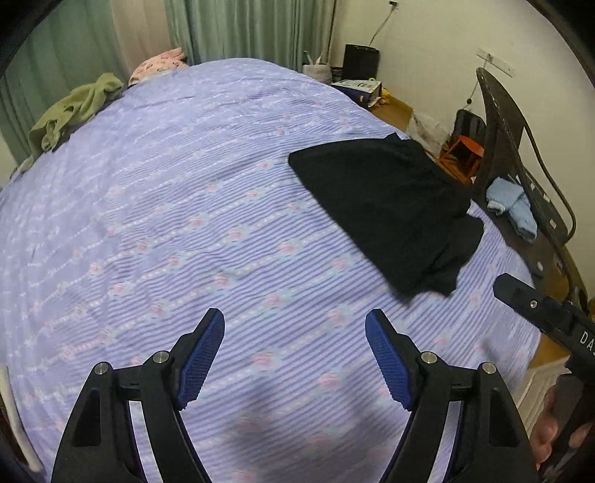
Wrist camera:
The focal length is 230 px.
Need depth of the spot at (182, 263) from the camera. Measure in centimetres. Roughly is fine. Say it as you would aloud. twenty-five centimetres
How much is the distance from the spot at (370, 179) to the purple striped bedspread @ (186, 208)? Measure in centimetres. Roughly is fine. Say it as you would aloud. twenty-nine centimetres
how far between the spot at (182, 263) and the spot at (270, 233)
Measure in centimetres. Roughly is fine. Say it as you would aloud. twelve centimetres
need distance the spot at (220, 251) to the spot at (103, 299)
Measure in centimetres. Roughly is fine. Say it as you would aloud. eighteen centimetres
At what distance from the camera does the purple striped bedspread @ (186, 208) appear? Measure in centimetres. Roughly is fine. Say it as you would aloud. thirty centimetres
